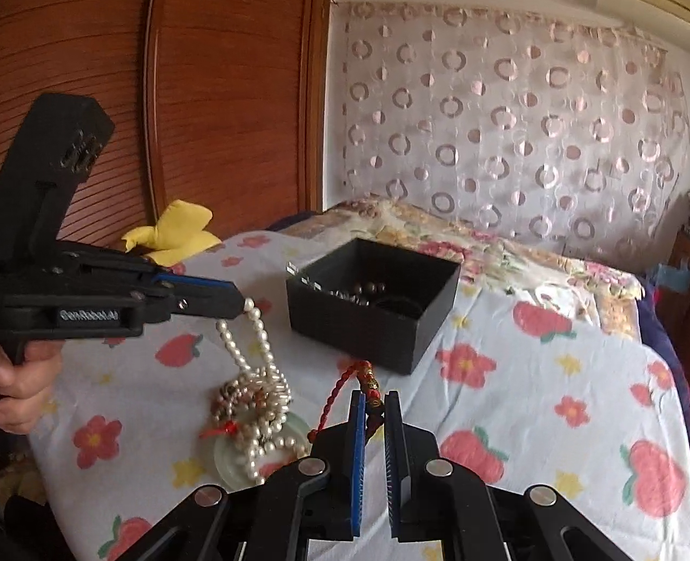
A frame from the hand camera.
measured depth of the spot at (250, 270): 0.442 m.
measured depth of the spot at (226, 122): 0.982 m.
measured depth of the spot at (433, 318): 0.280 m.
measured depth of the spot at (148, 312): 0.131 m.
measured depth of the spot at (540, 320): 0.336 m.
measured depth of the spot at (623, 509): 0.127 m.
